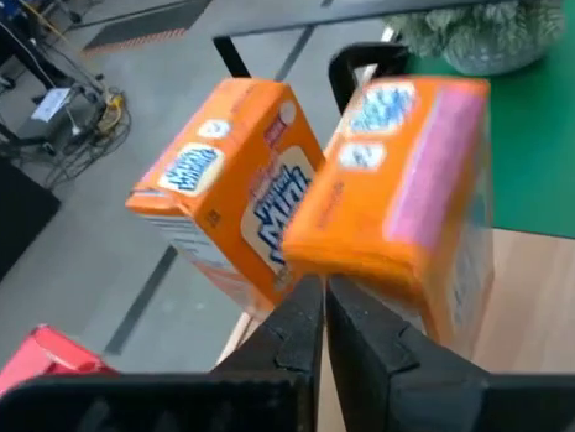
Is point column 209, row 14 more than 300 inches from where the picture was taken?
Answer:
no
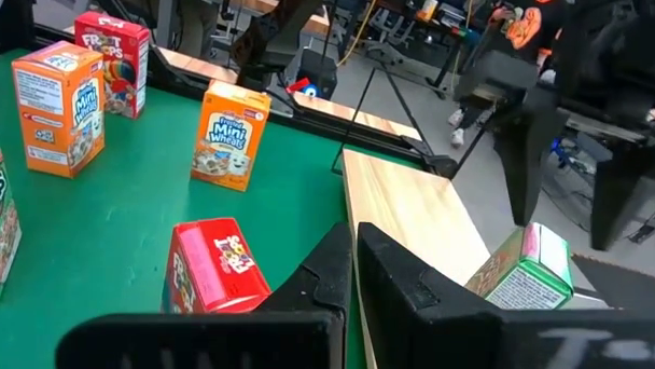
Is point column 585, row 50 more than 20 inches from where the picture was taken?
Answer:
no
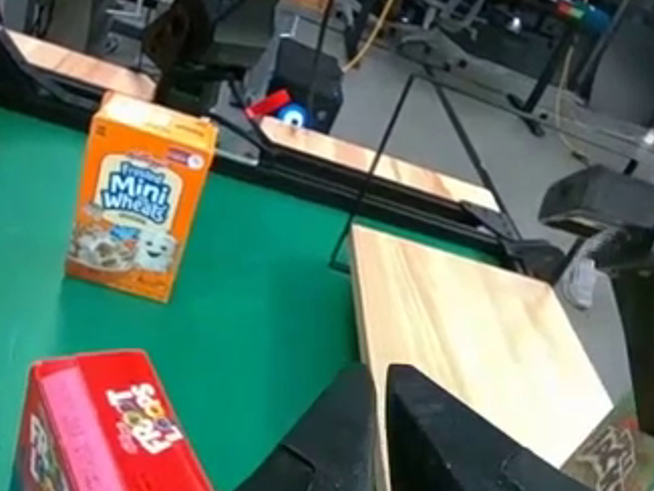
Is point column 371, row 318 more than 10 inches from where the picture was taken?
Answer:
yes
